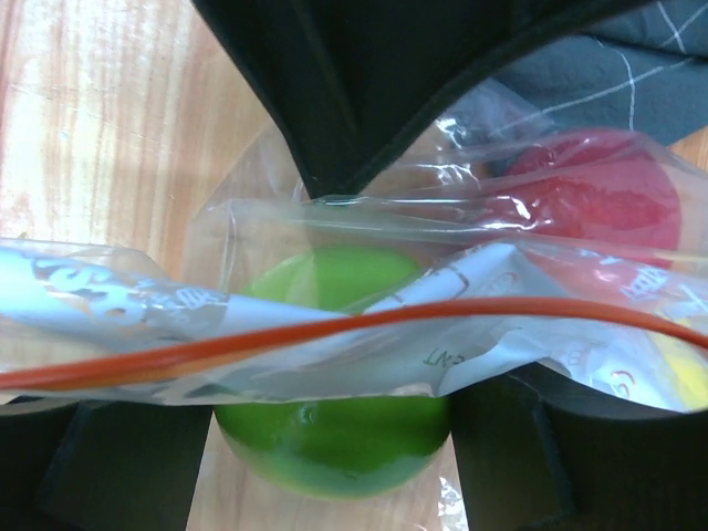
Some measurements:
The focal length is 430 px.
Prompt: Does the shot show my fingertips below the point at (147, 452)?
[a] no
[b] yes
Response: [a] no

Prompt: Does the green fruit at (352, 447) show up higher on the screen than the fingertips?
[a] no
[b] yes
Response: [a] no

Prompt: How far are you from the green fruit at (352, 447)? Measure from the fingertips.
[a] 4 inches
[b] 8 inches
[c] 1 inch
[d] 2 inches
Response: [d] 2 inches

